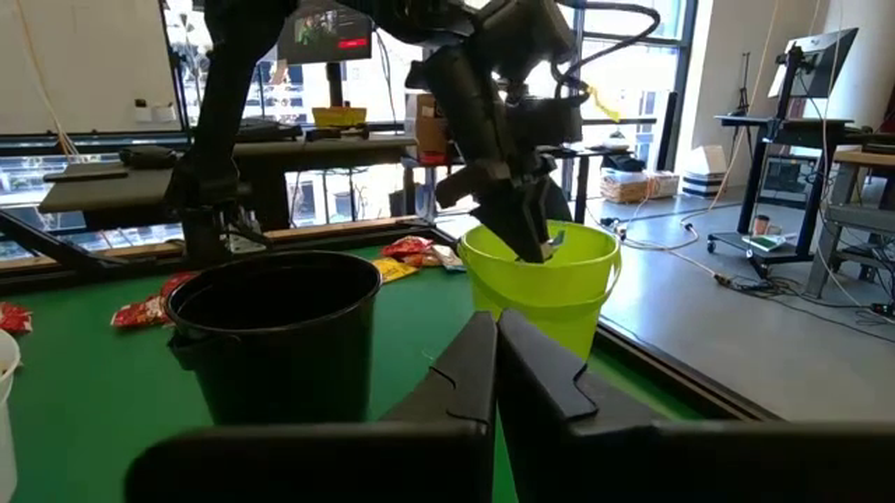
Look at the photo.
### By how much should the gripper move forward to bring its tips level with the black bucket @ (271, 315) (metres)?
The axial distance from the jaws to the black bucket @ (271, 315) is 0.256 m.

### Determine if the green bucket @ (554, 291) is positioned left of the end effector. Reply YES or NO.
NO.

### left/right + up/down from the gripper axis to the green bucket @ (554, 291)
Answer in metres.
To line the gripper up with the green bucket @ (554, 291) in its own frame, it should move 0.070 m to the right and 0.103 m down.

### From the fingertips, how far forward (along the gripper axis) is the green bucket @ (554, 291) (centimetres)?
The green bucket @ (554, 291) lies ahead of the gripper tips, along the gripper axis, by 23.5 cm.

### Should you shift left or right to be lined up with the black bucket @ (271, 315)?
To bring the tool in line with the black bucket @ (271, 315), nudge it left.

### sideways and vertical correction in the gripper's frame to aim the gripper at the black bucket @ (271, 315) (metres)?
To center the black bucket @ (271, 315) on the tool axis, the gripper moves 0.171 m to the left and 0.137 m down.

